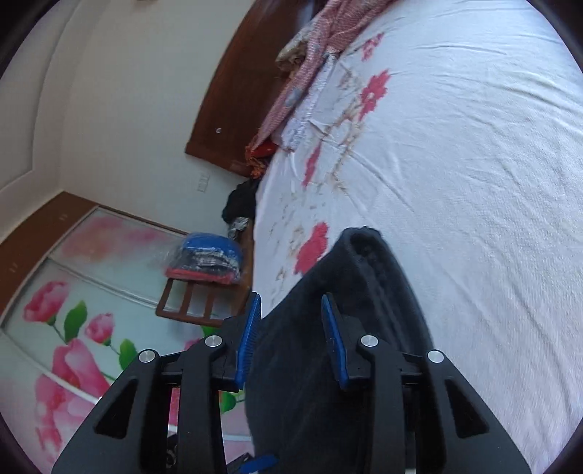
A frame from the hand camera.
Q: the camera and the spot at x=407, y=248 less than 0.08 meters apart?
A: No.
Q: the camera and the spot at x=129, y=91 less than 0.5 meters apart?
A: No.
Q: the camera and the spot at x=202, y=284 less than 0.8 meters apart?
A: No.
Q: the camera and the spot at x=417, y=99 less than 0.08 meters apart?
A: No.
